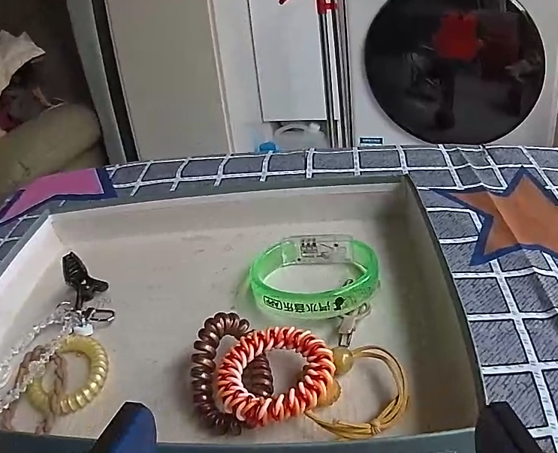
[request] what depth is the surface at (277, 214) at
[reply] Around 34.2 cm.
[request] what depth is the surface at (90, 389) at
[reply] Around 21.8 cm.
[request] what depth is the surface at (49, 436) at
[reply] Around 16.2 cm.
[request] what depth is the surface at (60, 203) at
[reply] Around 45.3 cm.
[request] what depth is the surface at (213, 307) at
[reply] Around 27.2 cm.
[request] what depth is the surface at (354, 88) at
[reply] Around 122.6 cm.
